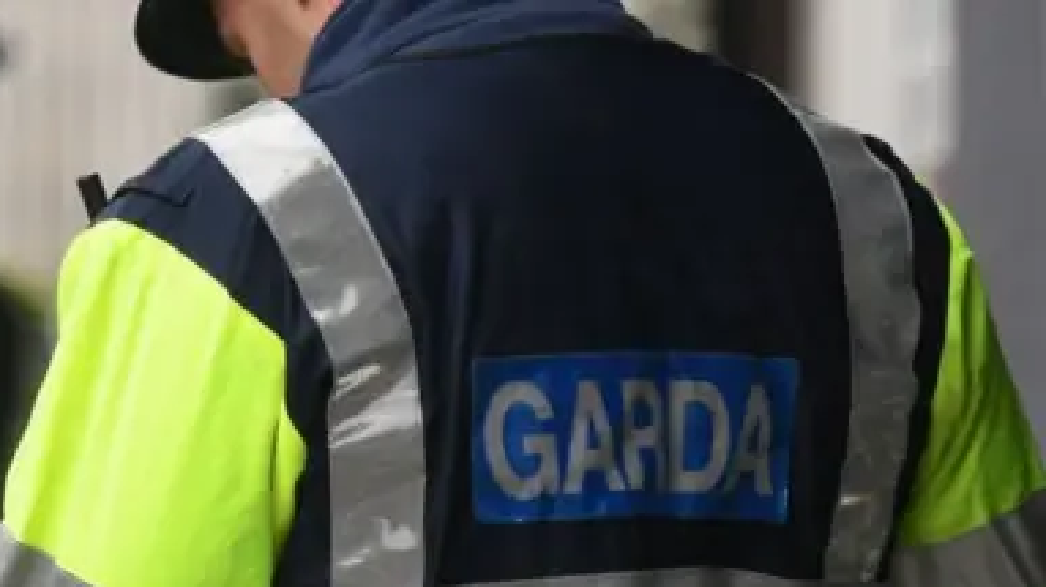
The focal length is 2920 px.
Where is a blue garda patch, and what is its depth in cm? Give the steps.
Location: (632, 438)
Endpoints: (473, 440), (793, 432)
Apparent span = sqrt((793 - 473)**2 + (440 - 432)**2) = 320 px
True span ~ 26.1 cm
Depth = focal length * true span / apparent span = 2920 * 26.1 / 320 = 238.2 cm
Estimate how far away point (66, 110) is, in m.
3.086
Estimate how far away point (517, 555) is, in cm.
234.0
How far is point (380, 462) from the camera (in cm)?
229.1
